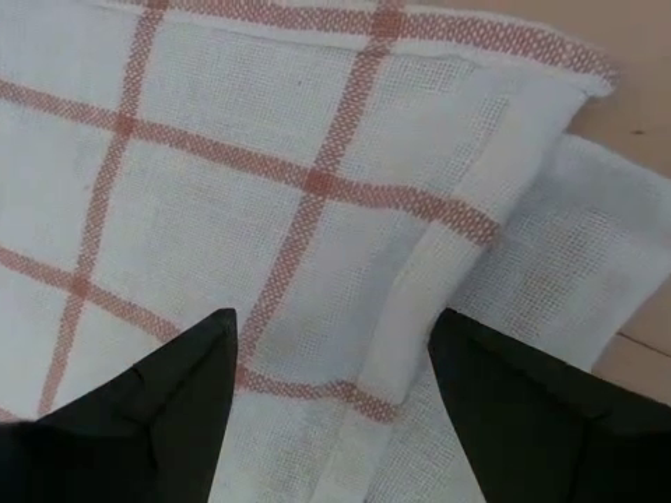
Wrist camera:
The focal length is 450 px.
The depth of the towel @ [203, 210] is 13.3 centimeters.
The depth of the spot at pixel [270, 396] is 13.0 centimeters.
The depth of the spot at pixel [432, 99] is 11.6 centimeters.
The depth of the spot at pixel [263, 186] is 12.9 centimeters.
